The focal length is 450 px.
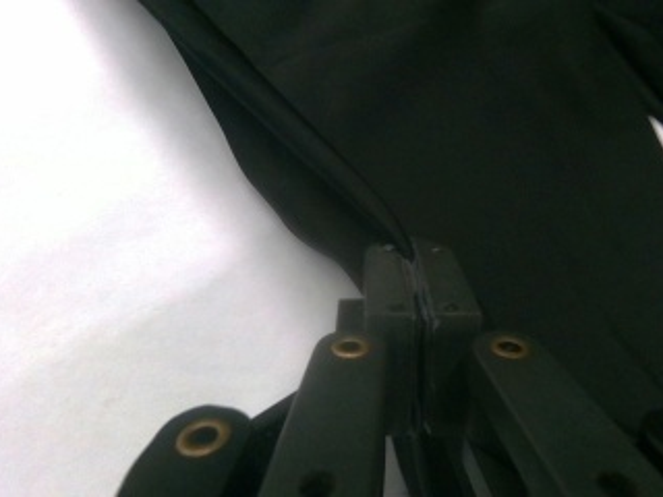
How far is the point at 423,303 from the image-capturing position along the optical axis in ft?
0.274

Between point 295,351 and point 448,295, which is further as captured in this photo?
point 295,351

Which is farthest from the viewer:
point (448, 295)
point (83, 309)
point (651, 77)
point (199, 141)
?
point (651, 77)

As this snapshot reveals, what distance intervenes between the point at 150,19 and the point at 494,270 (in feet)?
0.474

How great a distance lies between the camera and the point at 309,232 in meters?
0.126

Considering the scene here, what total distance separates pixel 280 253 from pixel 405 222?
0.130 ft

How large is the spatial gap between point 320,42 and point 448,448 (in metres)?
0.142

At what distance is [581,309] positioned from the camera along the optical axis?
0.149m

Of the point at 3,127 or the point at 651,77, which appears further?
the point at 651,77

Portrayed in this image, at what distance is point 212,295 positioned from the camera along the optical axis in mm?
128

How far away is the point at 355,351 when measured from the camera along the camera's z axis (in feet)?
0.234

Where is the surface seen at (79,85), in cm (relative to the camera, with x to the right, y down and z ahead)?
(-7.8, -5.0, 14.4)

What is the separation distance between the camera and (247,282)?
131 mm

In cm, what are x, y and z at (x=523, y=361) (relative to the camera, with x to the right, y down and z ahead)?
(2.9, 1.7, 6.6)

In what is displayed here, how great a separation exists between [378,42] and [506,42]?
0.061 m

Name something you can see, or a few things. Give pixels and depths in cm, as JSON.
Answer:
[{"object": "shorts", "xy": [543, 133], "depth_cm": 17.5}]

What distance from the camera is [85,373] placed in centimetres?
11.5

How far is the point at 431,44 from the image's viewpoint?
6.94 inches
